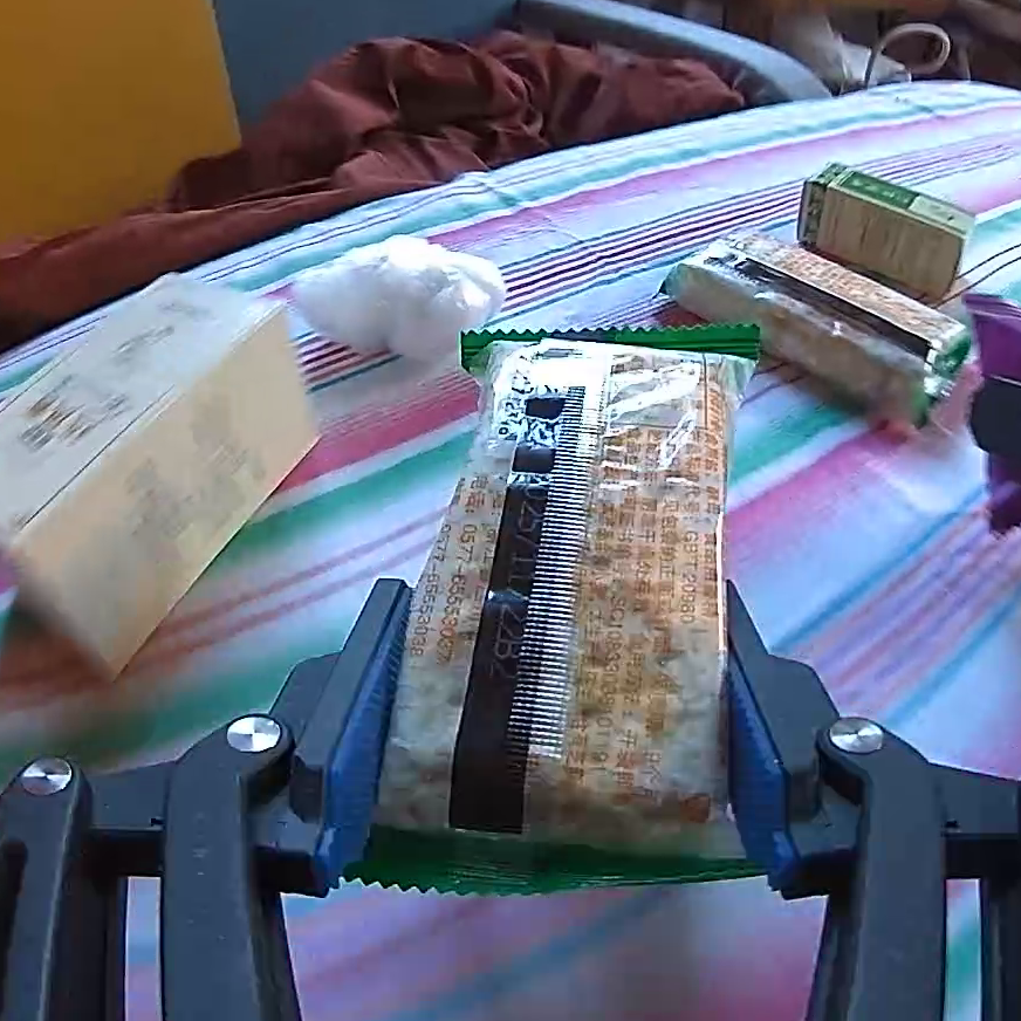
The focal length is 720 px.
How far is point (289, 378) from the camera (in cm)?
19.0
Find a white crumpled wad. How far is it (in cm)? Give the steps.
Position in the image: (399, 288)
Endpoints: (378, 353), (417, 237)
Size in the image = √((417 − 378)² + (353 − 237)²) = 122 px
True size ≈ 4.1 cm
Distance = focal length × true size ÷ size in the image = 720 × 4.1 ÷ 122 = 24.2 cm
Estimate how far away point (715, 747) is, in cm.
8.5
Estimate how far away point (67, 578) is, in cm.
12.8
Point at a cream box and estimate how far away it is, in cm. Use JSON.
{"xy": [136, 453], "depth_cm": 14.3}
